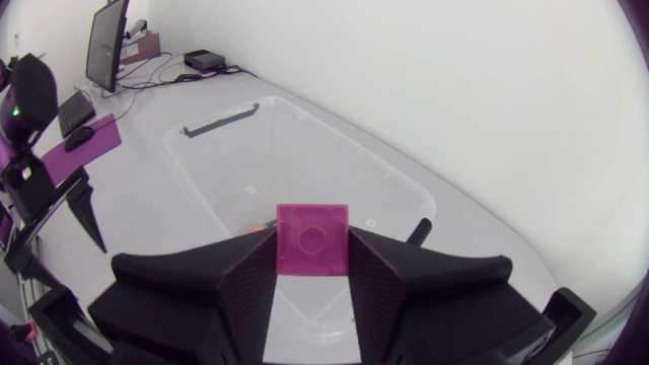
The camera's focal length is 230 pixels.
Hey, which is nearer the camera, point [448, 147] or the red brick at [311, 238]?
the red brick at [311, 238]
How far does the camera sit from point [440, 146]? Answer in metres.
0.523 metres
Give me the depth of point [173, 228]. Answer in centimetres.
33.2 centimetres
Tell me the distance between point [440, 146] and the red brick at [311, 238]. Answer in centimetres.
54.0 centimetres
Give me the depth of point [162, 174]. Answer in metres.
0.412 metres
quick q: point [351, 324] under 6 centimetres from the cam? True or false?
false
